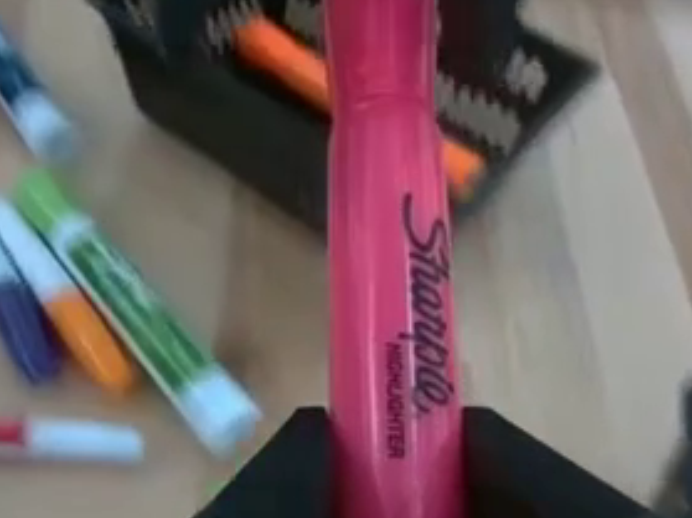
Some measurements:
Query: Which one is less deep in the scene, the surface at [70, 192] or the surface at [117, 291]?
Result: the surface at [117, 291]
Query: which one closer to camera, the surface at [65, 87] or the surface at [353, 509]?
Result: the surface at [353, 509]
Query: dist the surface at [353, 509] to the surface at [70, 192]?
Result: ~224 mm
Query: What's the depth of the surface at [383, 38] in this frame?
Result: ~117 mm
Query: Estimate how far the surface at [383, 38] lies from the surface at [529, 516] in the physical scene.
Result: ~70 mm
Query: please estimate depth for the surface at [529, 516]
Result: ~77 mm
